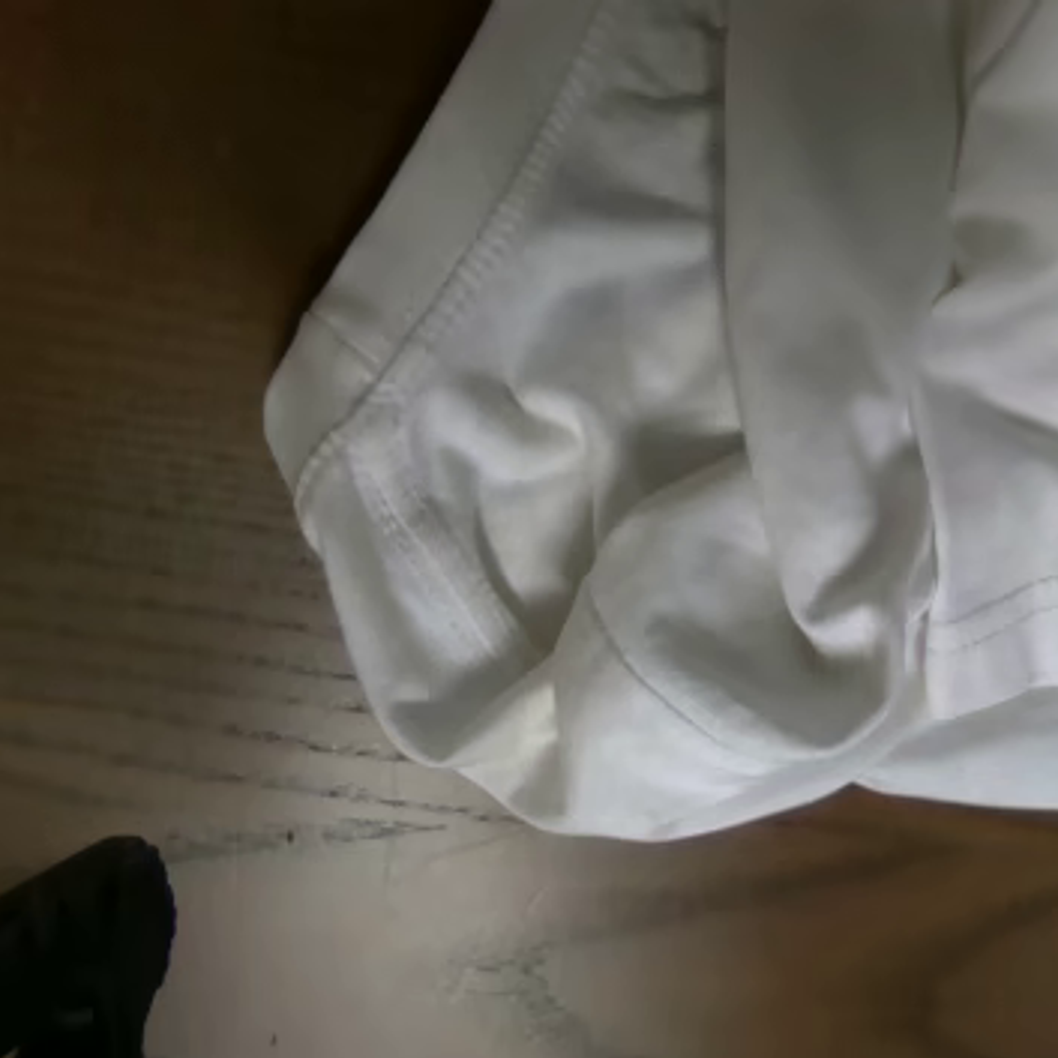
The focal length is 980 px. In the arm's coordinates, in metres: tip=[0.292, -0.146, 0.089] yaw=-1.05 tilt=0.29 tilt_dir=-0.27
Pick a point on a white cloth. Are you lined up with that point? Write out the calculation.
White cloth: pixel (924, 400)
Going straight down, the gripper lands at: (517, 586)
Offset right in the image ≈ 0.071 m
Offset up in the image ≈ 0.038 m
Image right, in the arm's axes = (cos(yaw), sin(yaw)) = (cos(-1.05), sin(-1.05)) = (0.498, -0.867)
Image up, in the arm's axes = (-sin(yaw), cos(yaw)) = (0.867, 0.498)
Move = offset right * image right + offset up * image up = 0.071 * (0.498, -0.867) + 0.038 * (0.867, 0.498) = (0.068, -0.043) m
Goal = tip + move = (0.292, -0.146) + (0.068, -0.043) = (0.360, -0.189) m
Length of the move = sqrt(0.068^2 + (-0.043)^2) = 0.080 m
Lined up (within 0.02 m)? 0.080 >= 0.02, so no
